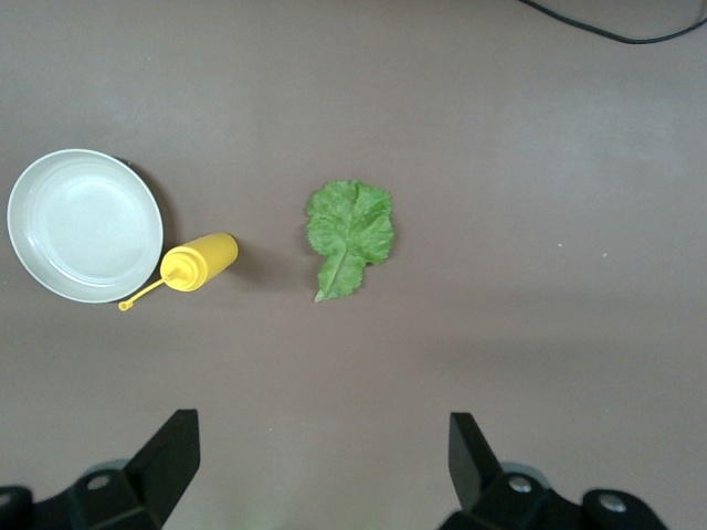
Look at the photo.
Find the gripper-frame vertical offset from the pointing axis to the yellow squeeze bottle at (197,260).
up 35mm
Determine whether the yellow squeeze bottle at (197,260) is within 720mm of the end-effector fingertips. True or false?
true
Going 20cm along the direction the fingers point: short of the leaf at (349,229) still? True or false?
true
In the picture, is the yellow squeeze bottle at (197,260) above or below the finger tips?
above
